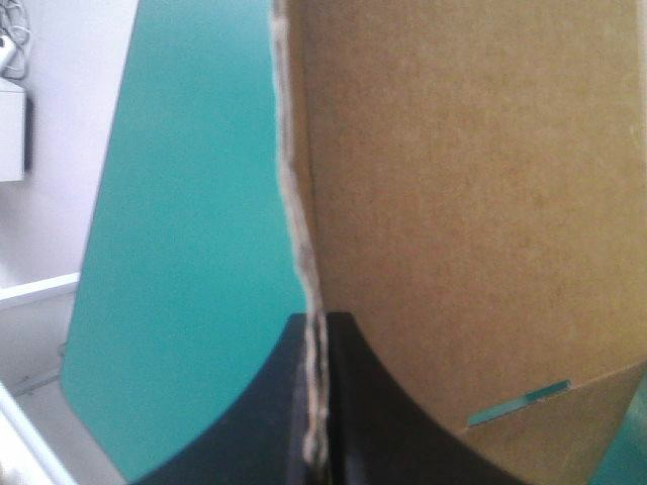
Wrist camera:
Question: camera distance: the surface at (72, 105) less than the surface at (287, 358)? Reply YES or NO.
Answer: NO

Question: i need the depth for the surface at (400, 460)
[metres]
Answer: 0.063

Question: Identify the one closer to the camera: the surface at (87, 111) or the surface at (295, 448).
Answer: surface at (295, 448)

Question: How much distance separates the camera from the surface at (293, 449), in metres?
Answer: 0.066

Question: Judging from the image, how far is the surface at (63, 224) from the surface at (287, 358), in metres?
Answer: 0.565

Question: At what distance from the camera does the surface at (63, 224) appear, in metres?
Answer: 0.579

